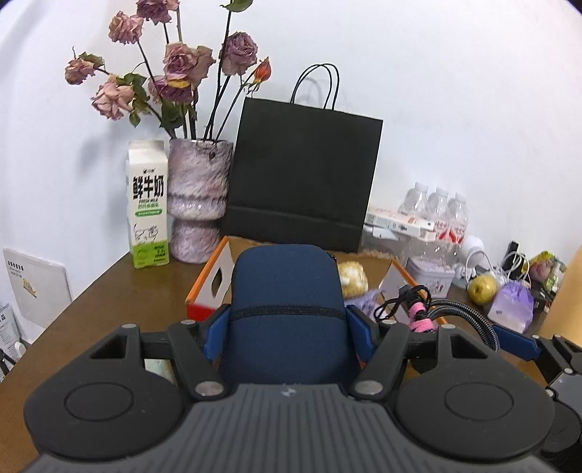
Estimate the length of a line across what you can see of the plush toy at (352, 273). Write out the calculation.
Real size ≈ 5.1 cm
Edge pixels: (350, 261), (356, 296)
Apparent size = √((356 − 350)² + (296 − 261)²) = 36 px
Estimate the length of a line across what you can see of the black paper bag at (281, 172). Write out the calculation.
Real size ≈ 24.5 cm
Edge pixels: (232, 163), (370, 189)
Apparent size = √((370 − 232)² + (189 − 163)²) = 140 px
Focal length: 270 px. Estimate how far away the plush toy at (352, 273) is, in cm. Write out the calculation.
Distance = focal length × real size / apparent size = 270 × 5.1 / 36 = 38.2 cm
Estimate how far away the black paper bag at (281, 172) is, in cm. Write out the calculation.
Distance = focal length × real size / apparent size = 270 × 24.5 / 140 = 47.2 cm
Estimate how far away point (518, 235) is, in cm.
62.3
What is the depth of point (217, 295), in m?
0.384
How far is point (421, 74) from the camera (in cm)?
48.4
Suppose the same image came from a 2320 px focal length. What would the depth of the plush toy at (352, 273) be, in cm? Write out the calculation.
Distance = focal length × real size / apparent size = 2320 × 5.1 / 36 = 328.7 cm
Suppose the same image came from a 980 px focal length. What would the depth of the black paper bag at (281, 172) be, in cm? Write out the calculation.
Distance = focal length × real size / apparent size = 980 × 24.5 / 140 = 171.5 cm
